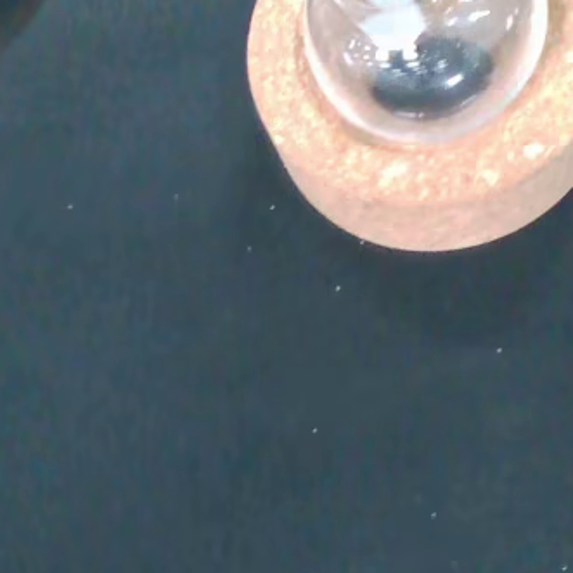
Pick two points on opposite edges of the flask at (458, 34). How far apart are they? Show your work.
Physical size ≈ 4.8 cm
Opposite edges: (305, 34), (546, 34)
Size in the image = 546 - 305 = 241 px
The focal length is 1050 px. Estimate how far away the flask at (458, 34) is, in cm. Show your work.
Distance from the camera = focal length × physical size / size in the image = 1050 × 4.8 / 241 = 20.9 cm
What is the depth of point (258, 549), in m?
0.228
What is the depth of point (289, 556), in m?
0.226
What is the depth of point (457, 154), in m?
0.213
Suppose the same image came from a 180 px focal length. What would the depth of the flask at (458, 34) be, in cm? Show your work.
Distance from the camera = focal length × physical size / size in the image = 180 × 4.8 / 241 = 3.6 cm
